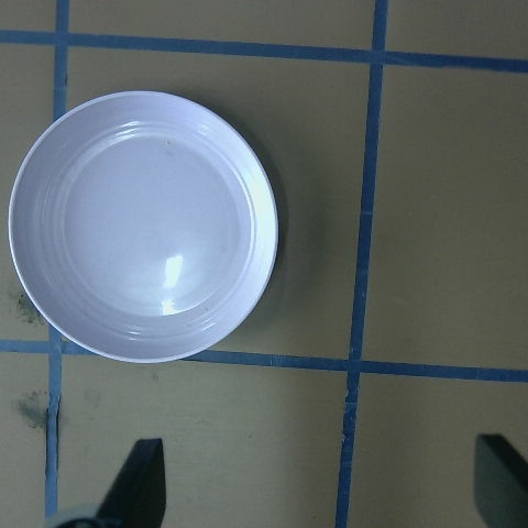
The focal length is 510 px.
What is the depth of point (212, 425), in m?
0.42
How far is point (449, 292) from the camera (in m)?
0.40
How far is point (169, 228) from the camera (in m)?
0.40
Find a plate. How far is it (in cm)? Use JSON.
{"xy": [144, 220], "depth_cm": 40.0}
